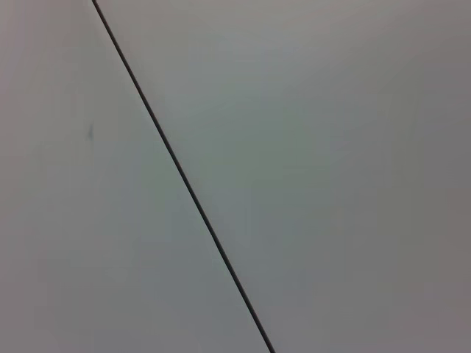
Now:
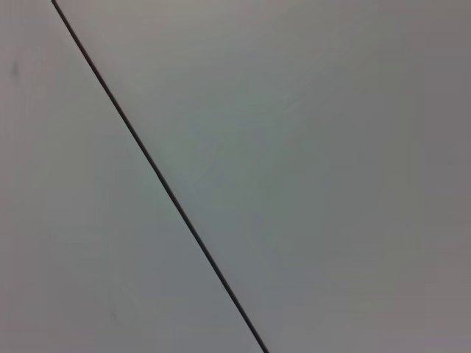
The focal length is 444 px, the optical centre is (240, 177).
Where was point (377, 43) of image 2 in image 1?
[439, 123]
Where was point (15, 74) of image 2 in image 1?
[92, 140]
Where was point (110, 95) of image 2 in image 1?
[176, 163]
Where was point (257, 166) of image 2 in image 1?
[314, 240]
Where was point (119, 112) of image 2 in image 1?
[183, 179]
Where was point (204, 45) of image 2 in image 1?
[267, 119]
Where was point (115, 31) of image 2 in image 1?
[185, 103]
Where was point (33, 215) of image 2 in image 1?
[97, 275]
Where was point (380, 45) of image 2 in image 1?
[443, 126]
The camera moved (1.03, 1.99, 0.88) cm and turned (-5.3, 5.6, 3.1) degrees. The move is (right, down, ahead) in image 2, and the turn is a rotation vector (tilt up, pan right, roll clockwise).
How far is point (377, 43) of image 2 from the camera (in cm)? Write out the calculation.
In image 1: (439, 123)
Lens distortion: small
Without the rotation = (439, 123) rotated by (5.3, -5.6, -3.1) degrees = (388, 74)
Parallax in y = 74 - 43 = 31 px
Pixels from centre = 74 - 177 = -103 px
Depth = (focal length * move down - pixels from centre * move ahead) / parallax = (444 * 1.99 - (-103) * 0.88) / 31 = (883.56 - (-90.64)) / 31 = 974.2 / 31 = 31.4 cm
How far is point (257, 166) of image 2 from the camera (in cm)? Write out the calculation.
In image 1: (314, 240)
Lens distortion: small
Without the rotation = (314, 240) rotated by (5.3, -5.6, -3.1) degrees = (272, 195)
Parallax in y = 195 - 166 = 29 px
Pixels from centre = 195 - 177 = 18 px
Depth = (focal length * move down - pixels from centre * move ahead) / parallax = (444 * 1.99 - 18 * 0.88) / 29 = (883.56 - 15.84) / 29 = 867.72 / 29 = 29.9 cm
